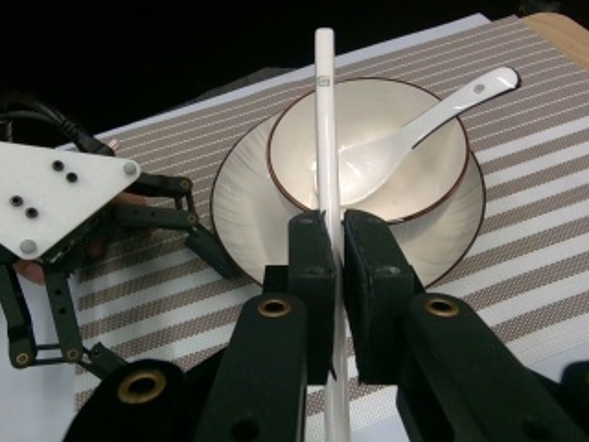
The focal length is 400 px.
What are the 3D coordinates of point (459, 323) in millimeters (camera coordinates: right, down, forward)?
(27, 17, 65)

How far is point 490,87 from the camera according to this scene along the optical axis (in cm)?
21.5

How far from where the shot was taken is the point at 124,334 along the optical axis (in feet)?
0.860

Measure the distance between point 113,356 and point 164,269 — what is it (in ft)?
0.256

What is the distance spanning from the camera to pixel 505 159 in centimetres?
29.8

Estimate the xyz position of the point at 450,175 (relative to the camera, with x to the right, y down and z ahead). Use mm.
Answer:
(89, -26, 228)

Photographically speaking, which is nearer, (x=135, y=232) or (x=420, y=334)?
(x=420, y=334)

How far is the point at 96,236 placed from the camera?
0.228 metres

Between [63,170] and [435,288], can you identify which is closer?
[63,170]

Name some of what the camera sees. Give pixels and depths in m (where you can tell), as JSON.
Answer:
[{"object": "white chopstick", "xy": [324, 139]}, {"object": "white spoon", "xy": [426, 118], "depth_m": 0.236}]

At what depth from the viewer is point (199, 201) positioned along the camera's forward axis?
12.47 inches

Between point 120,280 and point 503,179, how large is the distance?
0.285 meters

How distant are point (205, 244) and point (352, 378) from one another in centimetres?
11.9

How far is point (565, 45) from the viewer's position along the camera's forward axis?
395mm

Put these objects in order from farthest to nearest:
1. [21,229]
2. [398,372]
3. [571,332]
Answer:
[571,332], [21,229], [398,372]

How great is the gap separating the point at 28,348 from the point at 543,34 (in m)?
0.512

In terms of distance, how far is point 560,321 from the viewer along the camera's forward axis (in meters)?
0.226

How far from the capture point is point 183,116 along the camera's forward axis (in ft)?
1.246
